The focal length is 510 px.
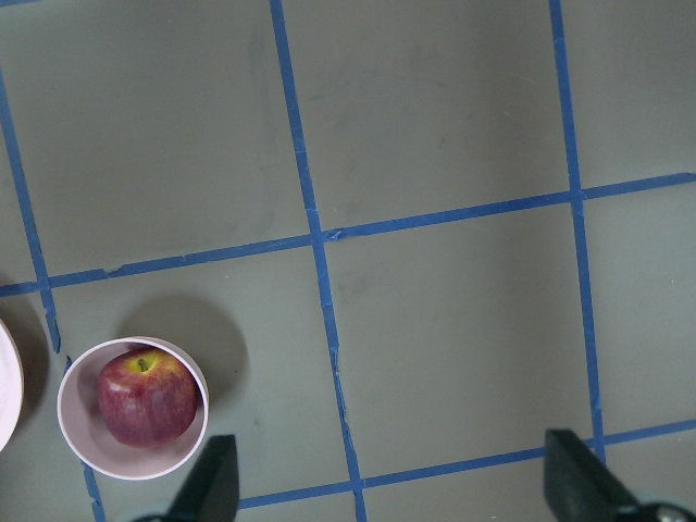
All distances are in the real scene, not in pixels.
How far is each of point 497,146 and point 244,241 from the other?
238mm

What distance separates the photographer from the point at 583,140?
0.445 meters

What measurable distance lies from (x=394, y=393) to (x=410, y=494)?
0.104 metres

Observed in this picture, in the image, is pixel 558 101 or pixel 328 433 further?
pixel 328 433

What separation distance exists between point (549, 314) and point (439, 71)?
0.240 m

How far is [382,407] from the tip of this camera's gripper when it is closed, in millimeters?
320

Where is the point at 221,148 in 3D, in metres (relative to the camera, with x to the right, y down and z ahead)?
(-0.110, -0.098, 0.433)

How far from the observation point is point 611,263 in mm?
461

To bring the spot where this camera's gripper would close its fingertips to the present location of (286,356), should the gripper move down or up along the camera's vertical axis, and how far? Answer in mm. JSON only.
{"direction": "down", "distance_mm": 27}

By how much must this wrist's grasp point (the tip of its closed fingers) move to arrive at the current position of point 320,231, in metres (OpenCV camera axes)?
(-0.038, -0.086, 0.286)

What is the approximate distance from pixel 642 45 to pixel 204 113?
38.2 cm

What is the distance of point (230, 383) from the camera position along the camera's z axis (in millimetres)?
462

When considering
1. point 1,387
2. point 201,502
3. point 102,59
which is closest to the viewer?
point 201,502

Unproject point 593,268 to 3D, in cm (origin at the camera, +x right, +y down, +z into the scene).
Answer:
(22.2, 0.5, 46.1)

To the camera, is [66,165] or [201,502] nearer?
[201,502]

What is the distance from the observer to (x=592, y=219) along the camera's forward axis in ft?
1.492

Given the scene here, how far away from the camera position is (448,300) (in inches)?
18.06

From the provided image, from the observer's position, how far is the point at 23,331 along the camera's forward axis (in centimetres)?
44.8

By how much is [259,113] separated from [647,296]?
389 millimetres

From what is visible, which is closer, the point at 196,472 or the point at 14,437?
the point at 196,472

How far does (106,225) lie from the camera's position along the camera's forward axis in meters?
0.438

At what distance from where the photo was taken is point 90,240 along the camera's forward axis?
0.439m

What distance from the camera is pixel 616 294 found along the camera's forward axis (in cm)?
46.5

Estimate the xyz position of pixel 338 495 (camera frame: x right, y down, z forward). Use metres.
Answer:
(-0.010, 0.222, 0.481)

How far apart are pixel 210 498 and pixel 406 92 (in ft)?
1.256

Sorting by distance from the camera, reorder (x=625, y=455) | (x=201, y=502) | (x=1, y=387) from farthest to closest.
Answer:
(x=625, y=455)
(x=1, y=387)
(x=201, y=502)

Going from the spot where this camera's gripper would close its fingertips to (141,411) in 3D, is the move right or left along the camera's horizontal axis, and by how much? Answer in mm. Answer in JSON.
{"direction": "left", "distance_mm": 172}
